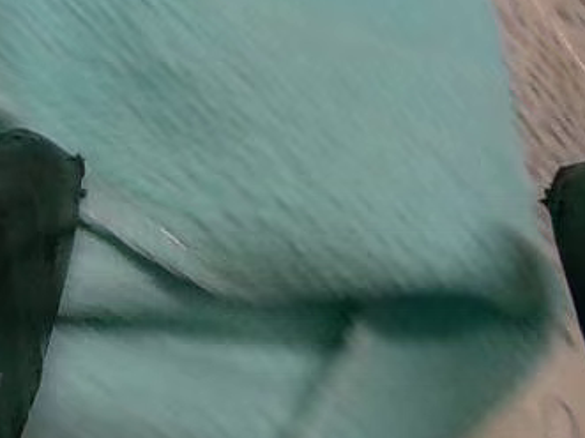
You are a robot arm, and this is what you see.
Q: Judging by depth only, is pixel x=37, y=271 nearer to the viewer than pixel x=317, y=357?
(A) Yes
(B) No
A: (A)
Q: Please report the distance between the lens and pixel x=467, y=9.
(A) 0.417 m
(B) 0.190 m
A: (B)
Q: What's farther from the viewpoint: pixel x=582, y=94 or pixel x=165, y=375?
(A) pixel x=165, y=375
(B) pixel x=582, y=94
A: (B)
